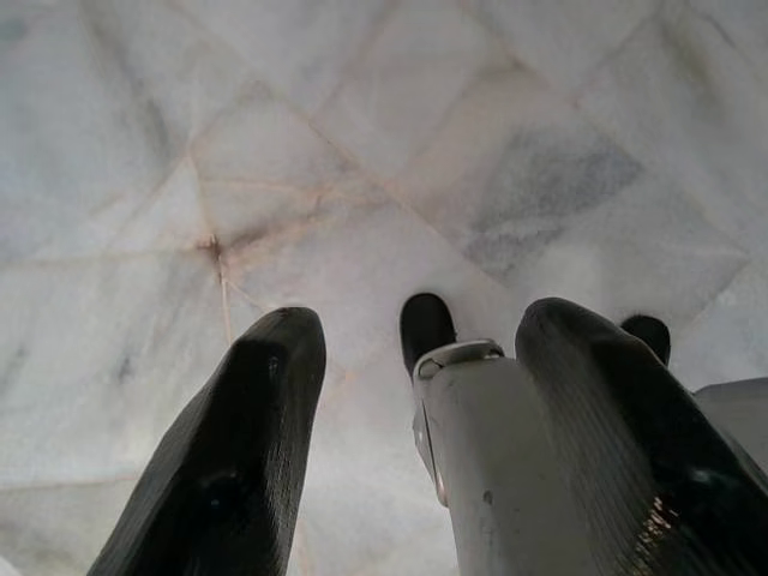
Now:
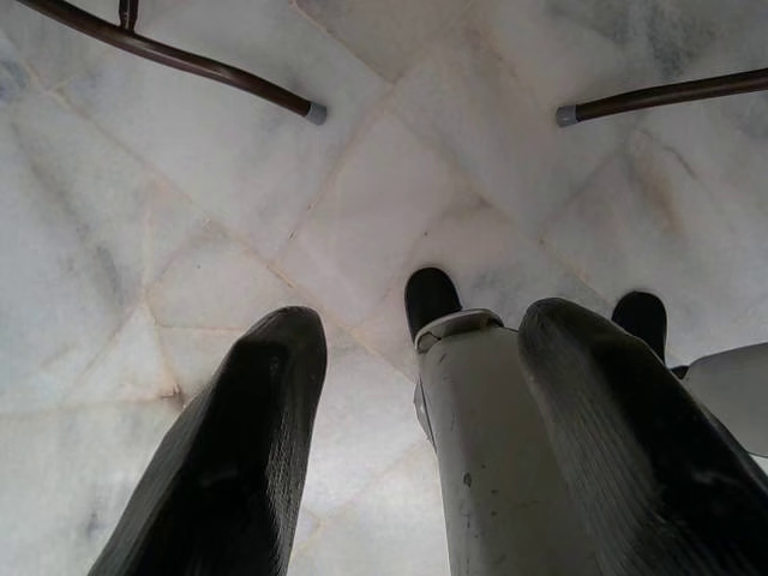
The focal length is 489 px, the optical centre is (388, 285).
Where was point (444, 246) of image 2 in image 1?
[479, 107]
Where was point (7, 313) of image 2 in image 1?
[61, 164]
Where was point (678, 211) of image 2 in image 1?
[714, 77]
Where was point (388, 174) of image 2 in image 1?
[427, 38]
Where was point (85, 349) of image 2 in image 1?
[130, 200]
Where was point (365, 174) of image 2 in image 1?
[405, 37]
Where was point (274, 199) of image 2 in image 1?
[317, 60]
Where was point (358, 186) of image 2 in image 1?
[398, 48]
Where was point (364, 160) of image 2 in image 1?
[405, 24]
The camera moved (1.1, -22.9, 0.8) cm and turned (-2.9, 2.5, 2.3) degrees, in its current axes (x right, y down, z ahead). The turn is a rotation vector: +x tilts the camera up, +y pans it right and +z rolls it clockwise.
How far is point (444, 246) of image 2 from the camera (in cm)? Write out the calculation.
In image 1: (479, 107)
Lens distortion: small
With the camera's turn undone = (479, 107) rotated by (2.9, -2.5, -2.3) degrees = (451, 77)
Shift in y = 77 - 246 = -169 px
Pixels from centre = 77 - 285 = -208 px
Depth = (focal length * move down - pixels from centre * move ahead) / shift = (489 * (-22.9) - (-208) * 0.8) / (-169) = (-11198.1 - (-166.4)) / (-169) = -11031.7 / (-169) = 65.3 cm
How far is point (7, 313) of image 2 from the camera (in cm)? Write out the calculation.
In image 1: (61, 164)
Lens distortion: small
With the camera's turn undone = (61, 164) rotated by (2.9, -2.5, -2.3) degrees = (19, 147)
Shift in y = 147 - 313 = -166 px
Pixels from centre = 147 - 285 = -138 px
Depth = (focal length * move down - pixels from centre * move ahead) / shift = (489 * (-22.9) - (-138) * 0.8) / (-166) = (-11198.1 - (-110.4)) / (-166) = -11087.7 / (-166) = 66.8 cm
